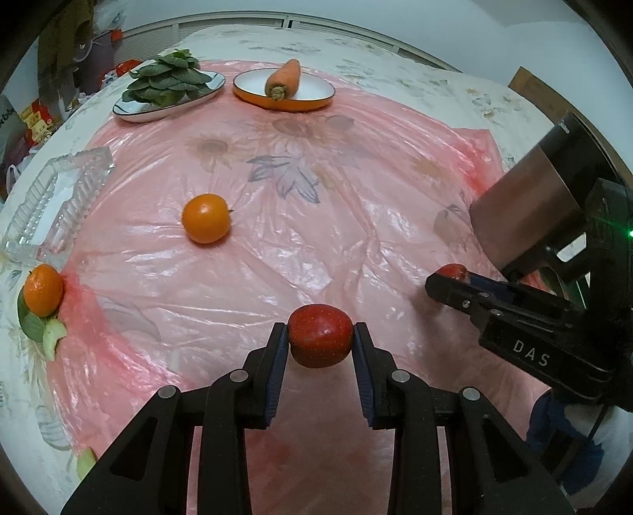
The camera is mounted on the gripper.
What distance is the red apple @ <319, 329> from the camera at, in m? 0.11 m from the camera.
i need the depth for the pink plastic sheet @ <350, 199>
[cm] It's about 22 cm away.
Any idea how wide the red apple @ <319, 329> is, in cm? Close to 3 cm.
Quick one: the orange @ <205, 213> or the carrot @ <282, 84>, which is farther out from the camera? Looks like the carrot.
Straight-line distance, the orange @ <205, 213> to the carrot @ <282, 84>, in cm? roughly 24 cm
